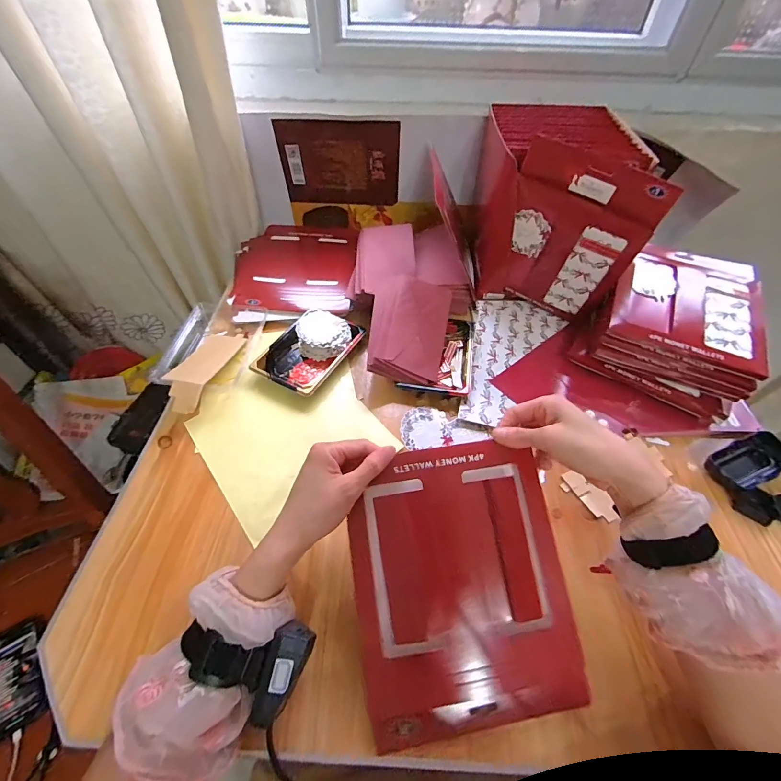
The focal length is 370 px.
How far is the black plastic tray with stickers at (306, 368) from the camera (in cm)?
58.8
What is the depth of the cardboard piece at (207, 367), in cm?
55.8
